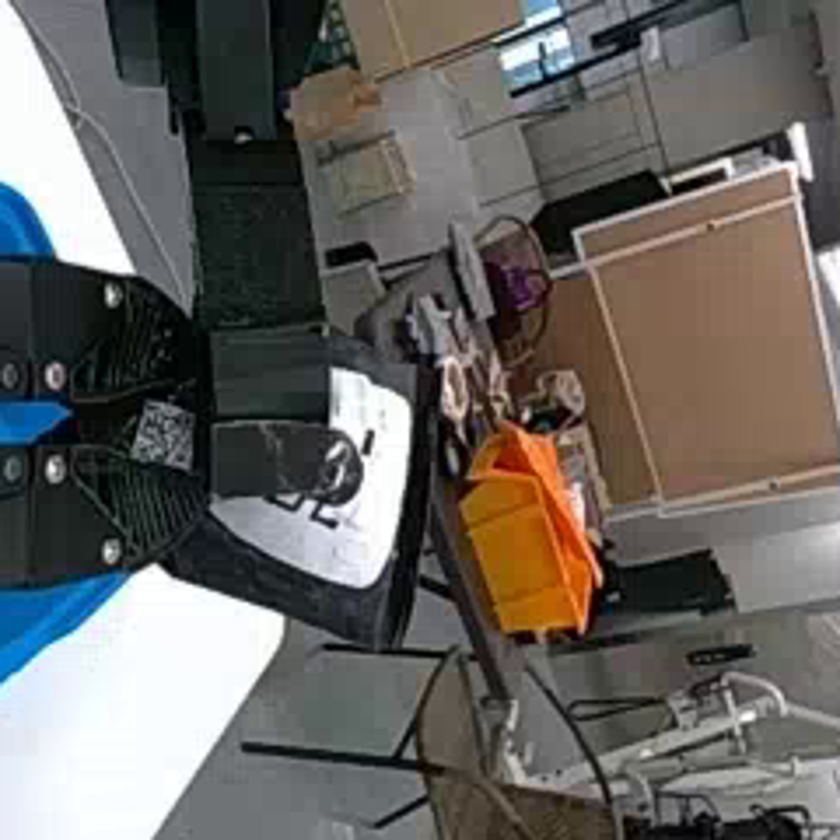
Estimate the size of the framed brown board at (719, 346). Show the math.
Actual span ≈ 131.7 cm
Opposite edges: (683, 198), (756, 493)
Span in pixels = sqrt((756 - 683)^2 + (493 - 198)^2) = 304 px
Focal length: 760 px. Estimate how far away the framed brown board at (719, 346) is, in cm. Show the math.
Distance = focal length * actual span / span in pixels = 760 * 131.7 / 304 = 329.2 cm
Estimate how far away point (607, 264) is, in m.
3.18
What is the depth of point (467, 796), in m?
1.70
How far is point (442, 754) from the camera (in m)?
1.70
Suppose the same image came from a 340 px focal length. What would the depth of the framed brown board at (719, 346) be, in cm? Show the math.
Distance = focal length * actual span / span in pixels = 340 * 131.7 / 304 = 147.3 cm
